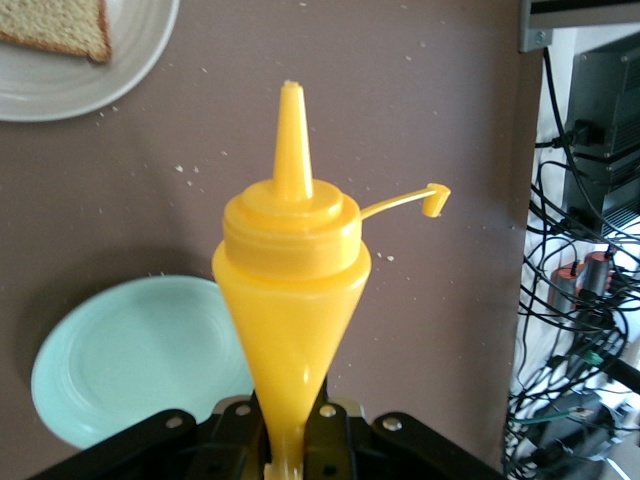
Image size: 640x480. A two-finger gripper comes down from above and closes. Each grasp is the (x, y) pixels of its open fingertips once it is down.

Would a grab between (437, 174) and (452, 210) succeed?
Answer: No

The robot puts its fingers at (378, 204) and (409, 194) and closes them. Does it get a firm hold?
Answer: No

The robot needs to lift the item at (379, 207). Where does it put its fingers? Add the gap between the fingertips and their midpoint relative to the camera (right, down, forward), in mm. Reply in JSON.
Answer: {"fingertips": [[417, 226], [426, 167]], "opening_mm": 68, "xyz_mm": [109, -48, 426]}

